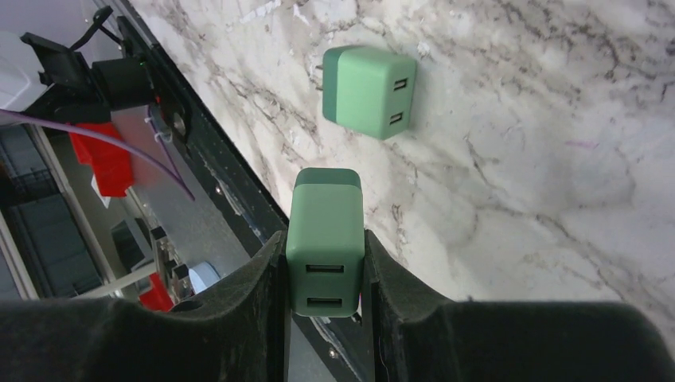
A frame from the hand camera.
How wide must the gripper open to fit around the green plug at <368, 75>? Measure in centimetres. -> 5.0 cm
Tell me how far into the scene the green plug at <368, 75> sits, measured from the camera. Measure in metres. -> 0.170 m
